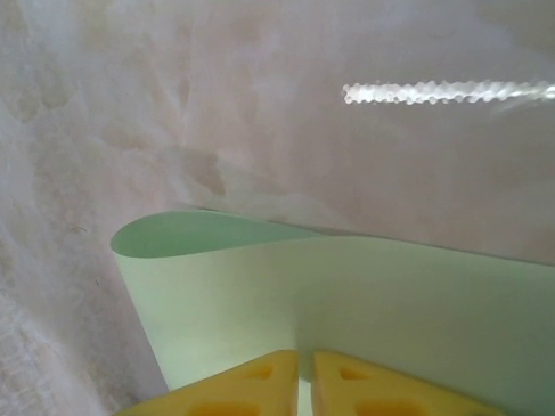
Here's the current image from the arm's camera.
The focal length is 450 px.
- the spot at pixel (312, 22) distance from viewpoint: 0.069 m
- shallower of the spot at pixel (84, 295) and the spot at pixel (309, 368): The spot at pixel (309, 368)
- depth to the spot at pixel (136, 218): 0.128 m
